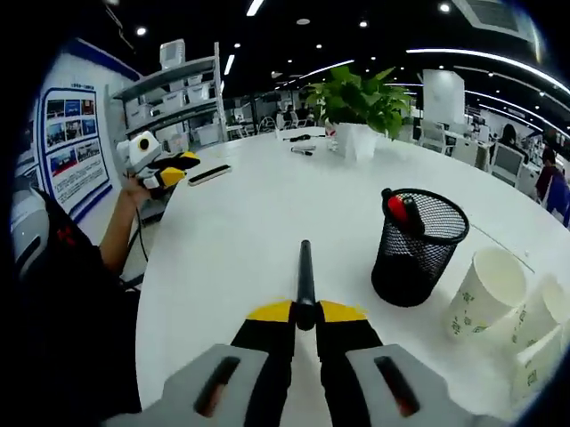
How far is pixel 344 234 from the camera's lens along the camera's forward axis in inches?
11.01

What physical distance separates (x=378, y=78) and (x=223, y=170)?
0.617 metres

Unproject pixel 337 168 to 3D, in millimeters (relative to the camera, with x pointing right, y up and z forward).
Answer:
(114, 145, 543)

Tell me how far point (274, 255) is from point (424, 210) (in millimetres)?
197

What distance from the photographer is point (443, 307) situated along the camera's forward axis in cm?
14.5

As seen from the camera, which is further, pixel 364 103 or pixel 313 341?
pixel 364 103

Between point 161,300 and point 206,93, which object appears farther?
point 206,93

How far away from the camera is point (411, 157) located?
25.22 inches

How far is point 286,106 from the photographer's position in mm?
5236

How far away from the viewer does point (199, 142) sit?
2.030m

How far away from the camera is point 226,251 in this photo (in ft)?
0.879

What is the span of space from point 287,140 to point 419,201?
102.4cm

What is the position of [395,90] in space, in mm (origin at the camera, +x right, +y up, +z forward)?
(303, 396, 429)

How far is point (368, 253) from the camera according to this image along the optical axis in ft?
0.786

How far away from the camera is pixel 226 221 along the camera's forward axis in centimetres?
34.4

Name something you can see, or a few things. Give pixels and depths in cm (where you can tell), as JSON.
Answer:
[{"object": "white table", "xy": [240, 231], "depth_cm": 30.9}, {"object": "black mesh pen holder", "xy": [419, 245]}, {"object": "red-capped marker", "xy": [398, 209], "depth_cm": 12.7}, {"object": "long black laser pointer", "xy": [305, 267]}]

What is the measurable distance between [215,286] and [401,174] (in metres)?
0.528

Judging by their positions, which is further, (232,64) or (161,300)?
(232,64)
